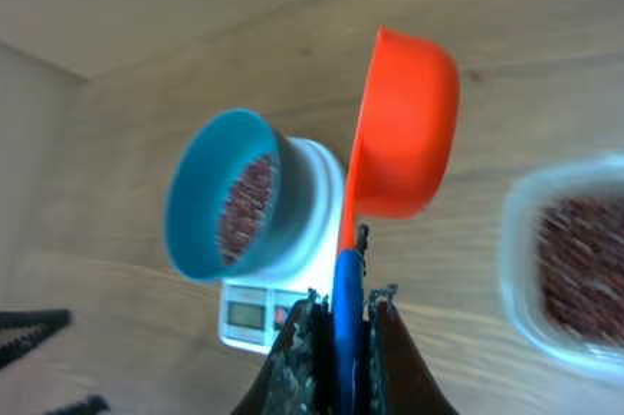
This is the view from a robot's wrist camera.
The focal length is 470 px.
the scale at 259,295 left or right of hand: left
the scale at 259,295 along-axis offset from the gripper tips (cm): 30.6
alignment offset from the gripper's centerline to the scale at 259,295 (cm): left 10.6, down 26.2
